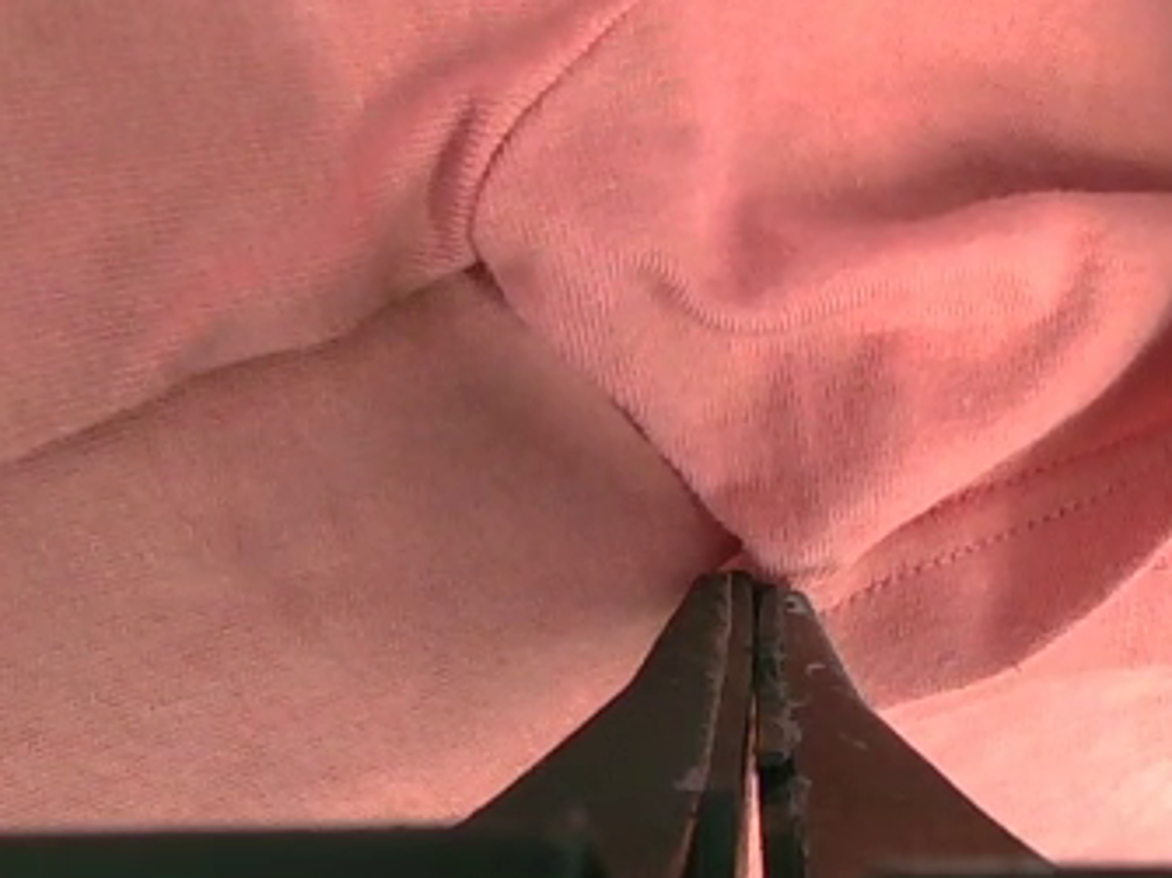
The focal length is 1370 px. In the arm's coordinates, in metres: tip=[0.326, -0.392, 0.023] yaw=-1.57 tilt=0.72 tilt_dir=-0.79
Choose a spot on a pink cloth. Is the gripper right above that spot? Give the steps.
Pink cloth: at (362, 127)
Spot straight below the gripper: (745, 606)
Gap right in the image ~ -0.038 m
Gap up in the image ~ 0.055 m
Image right, in the arm's axes = (cos(yaw), sin(yaw)) = (cos(-1.57), sin(-1.57)) = (0.001, -1.000)
Image up, in the arm's axes = (-sin(yaw), cos(yaw)) = (1.000, 0.001)
Move = gap right * image right + gap up * image up = -0.038 * (0.001, -1.000) + 0.055 * (1.000, 0.001) = (0.055, 0.038) m
Goal = tip + move = (0.326, -0.392) + (0.055, 0.038) = (0.381, -0.354) m
Length of the move = sqrt(0.055**2 + 0.038**2) = 0.067 m
Lined up (within 0.02 m)? 0.067 >= 0.02, so no
